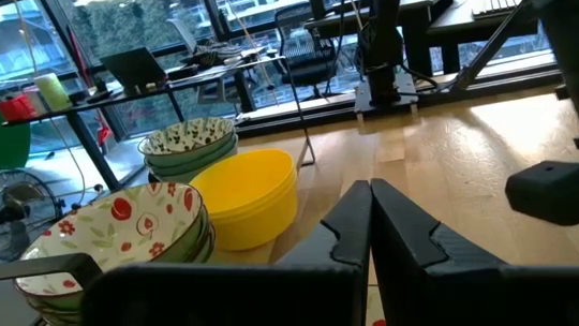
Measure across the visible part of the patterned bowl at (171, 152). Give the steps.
True span ≈ 11.7 cm
Opposite edges: (145, 155), (232, 126)
Apparent span = sqrt((232 - 145)^2 + (155 - 126)^2) = 92 px
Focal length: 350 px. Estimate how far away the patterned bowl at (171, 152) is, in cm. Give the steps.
Distance = focal length * true span / apparent span = 350 * 11.7 / 92 = 44.5 cm
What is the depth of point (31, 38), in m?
3.230
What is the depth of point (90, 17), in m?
3.215
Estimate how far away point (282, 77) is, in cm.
269.0
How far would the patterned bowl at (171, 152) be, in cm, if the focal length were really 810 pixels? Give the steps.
Distance = focal length * true span / apparent span = 810 * 11.7 / 92 = 103.0 cm
